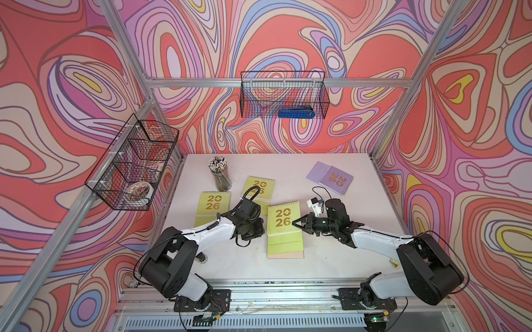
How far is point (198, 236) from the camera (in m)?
0.503
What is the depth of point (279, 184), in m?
1.086
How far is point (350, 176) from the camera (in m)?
1.118
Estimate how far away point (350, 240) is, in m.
0.646
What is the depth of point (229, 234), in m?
0.621
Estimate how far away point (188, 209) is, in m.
0.991
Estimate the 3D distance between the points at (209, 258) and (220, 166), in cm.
39.9
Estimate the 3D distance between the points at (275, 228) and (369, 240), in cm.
38.5
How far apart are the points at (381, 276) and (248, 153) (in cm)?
90.0
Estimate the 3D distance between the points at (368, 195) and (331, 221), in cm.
41.4
